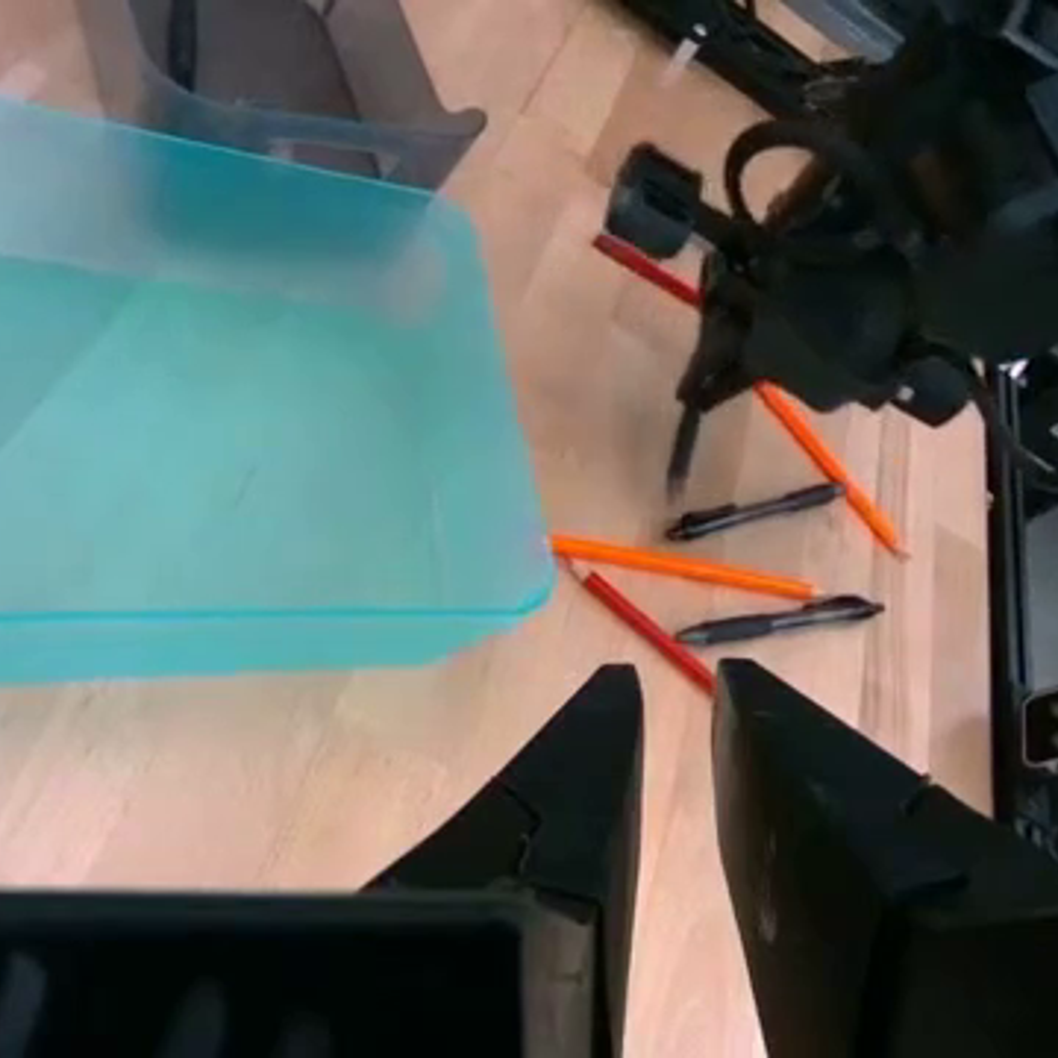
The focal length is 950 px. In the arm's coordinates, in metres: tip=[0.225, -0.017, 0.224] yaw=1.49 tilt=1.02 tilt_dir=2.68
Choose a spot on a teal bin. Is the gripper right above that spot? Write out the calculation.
Teal bin: pixel (66, 412)
Where the gripper would land: (202, 971)
Error right in the image ≈ -0.086 m
Error up in the image ≈ 0.180 m
Image right, in the arm's axes = (cos(yaw), sin(yaw)) = (cos(1.49), sin(1.49)) = (0.081, 0.997)
Image up, in the arm's axes = (-sin(yaw), cos(yaw)) = (-0.997, 0.081)
Move = error right × image right + error up × image up = -0.086 × (0.081, 0.997) + 0.180 × (-0.997, 0.081) = (-0.186, -0.071) m
New position = tip + move = (0.225, -0.017) + (-0.186, -0.071) = (0.039, -0.088) m
Length of the move = √((-0.186)² + (-0.071)²) = 0.199 m
Lined up (within 0.02 m)? 0.199 ≥ 0.02, so no
